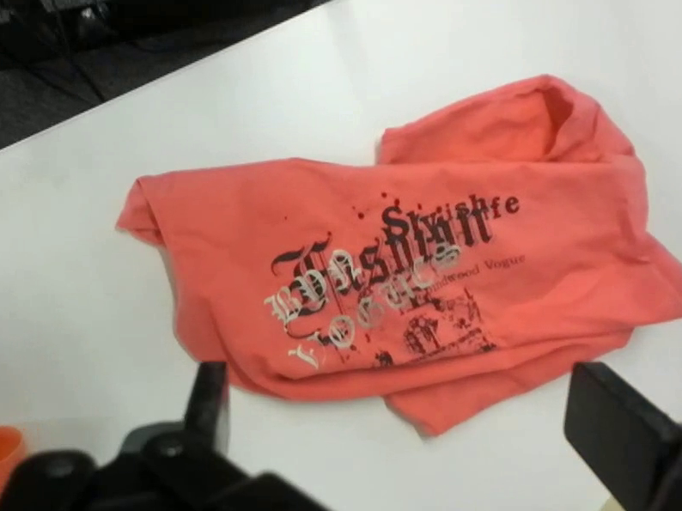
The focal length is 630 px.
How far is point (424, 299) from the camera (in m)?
0.520
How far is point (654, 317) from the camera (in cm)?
52.0
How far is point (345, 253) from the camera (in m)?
0.507
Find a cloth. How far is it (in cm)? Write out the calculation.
Location: (417, 279)
Opposite edges: (178, 333), (646, 214)
Size in the image = √((646 − 178)² + (333 − 214)²) = 483 px
True size ≈ 39.8 cm
Depth = focal length × true size ÷ size in the image = 630 × 39.8 ÷ 483 = 51.9 cm
